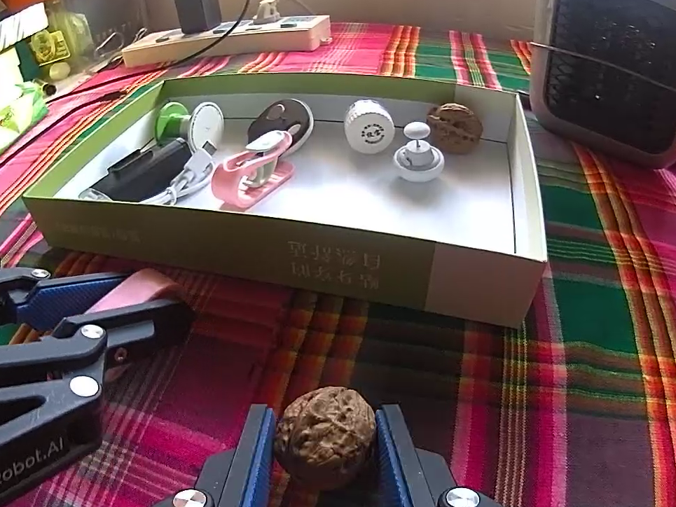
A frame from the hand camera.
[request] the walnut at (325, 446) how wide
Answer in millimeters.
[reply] Around 29 mm
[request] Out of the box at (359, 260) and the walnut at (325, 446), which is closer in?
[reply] The walnut
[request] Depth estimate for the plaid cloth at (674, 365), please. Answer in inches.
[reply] Around 5.1 in
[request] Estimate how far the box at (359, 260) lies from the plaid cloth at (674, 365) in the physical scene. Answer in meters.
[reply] Around 0.137 m
